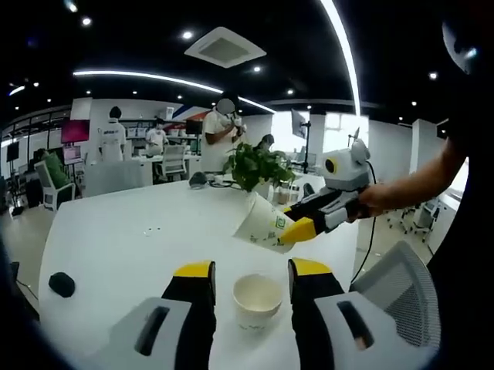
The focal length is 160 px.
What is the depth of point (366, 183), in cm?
21.5
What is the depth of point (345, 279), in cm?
32.3
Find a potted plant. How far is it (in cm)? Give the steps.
Position in the image: (255, 163)
Edges: (227, 161), (292, 179)
Span in the image = sqrt((292 - 227)^2 + (179 - 161)^2) = 67 px
Real span ≈ 36.3 cm
Distance = focal length * real span / span in the image = 160 * 36.3 / 67 = 86.7 cm
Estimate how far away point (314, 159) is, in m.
4.55
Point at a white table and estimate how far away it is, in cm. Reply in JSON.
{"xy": [116, 231], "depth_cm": 42.1}
